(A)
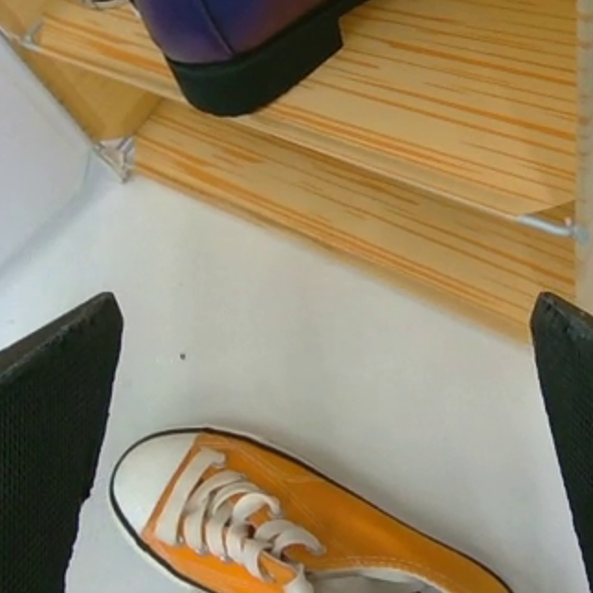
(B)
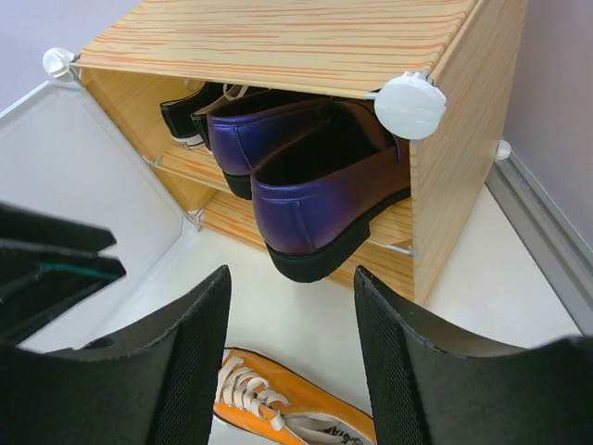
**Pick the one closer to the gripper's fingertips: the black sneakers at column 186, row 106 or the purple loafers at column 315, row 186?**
the purple loafers

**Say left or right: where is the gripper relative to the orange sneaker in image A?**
right

